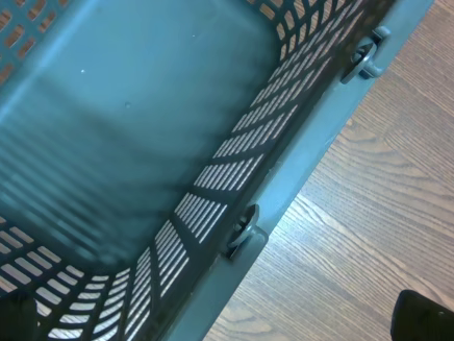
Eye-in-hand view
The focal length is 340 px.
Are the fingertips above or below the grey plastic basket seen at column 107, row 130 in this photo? below
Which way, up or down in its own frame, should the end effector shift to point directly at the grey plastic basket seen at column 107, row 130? down
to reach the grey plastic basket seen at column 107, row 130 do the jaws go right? no
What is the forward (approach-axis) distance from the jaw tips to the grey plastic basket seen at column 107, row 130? ~330 mm
